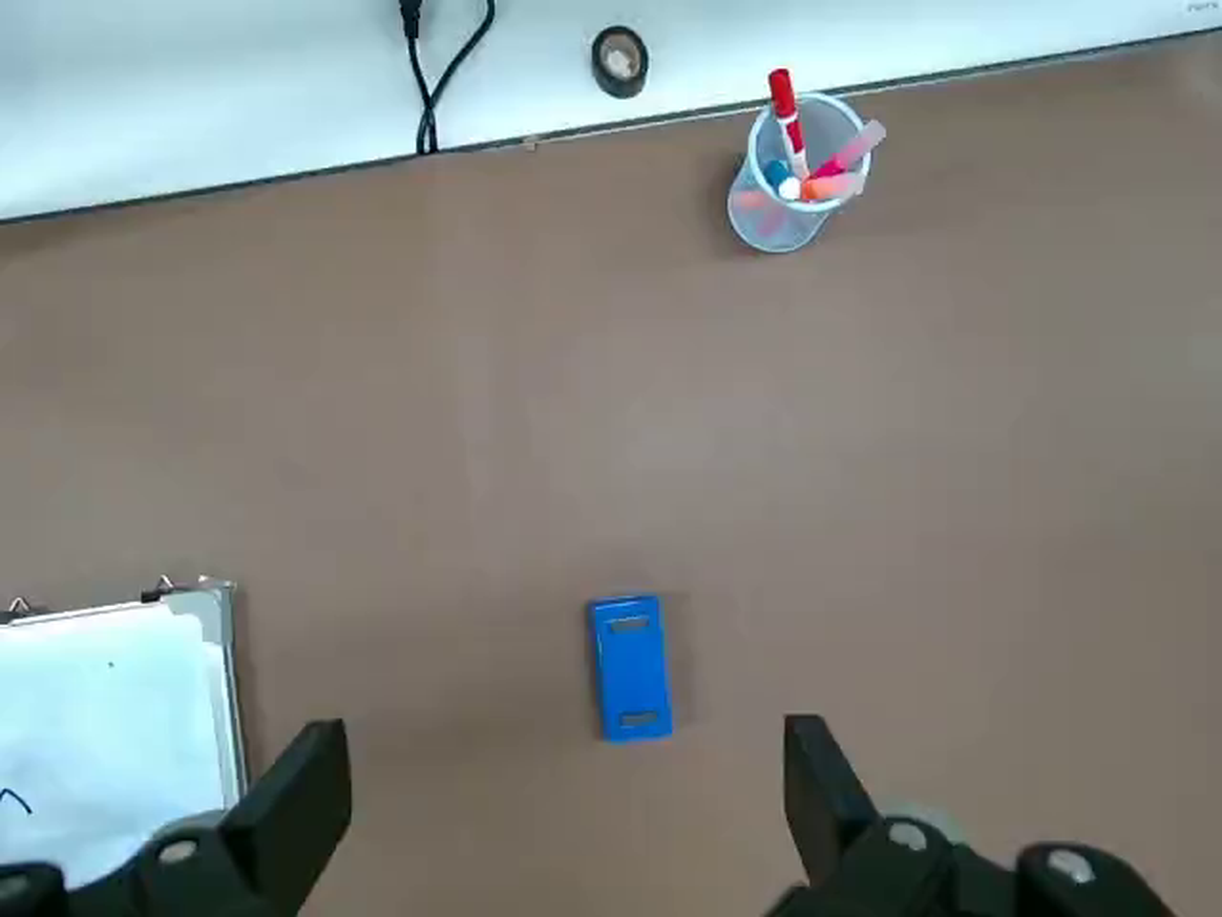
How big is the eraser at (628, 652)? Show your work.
True size ≈ 11.1 cm
Edges: (623, 597), (638, 740)
Apparent size = √((638 - 623)² + (740 - 597)²) = 144 px
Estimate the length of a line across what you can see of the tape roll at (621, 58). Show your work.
True size ≈ 4.9 cm
Edges: (590, 62), (648, 62)
Apparent size = 648 - 590 = 58 px
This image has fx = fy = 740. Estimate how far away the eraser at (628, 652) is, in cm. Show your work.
Depth = focal length · true size / apparent size = 740 · 11.1 / 144 = 57.0 cm
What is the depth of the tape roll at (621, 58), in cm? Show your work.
Depth = focal length · true size / apparent size = 740 · 4.9 / 58 = 62.5 cm
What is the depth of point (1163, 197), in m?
0.632
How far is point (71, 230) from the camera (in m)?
0.622
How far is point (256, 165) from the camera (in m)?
0.627
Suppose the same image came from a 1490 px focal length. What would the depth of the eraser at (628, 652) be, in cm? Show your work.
Depth = focal length · true size / apparent size = 1490 · 11.1 / 144 = 114.9 cm
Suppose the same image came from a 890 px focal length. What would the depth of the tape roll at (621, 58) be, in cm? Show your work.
Depth = focal length · true size / apparent size = 890 · 4.9 / 58 = 75.2 cm
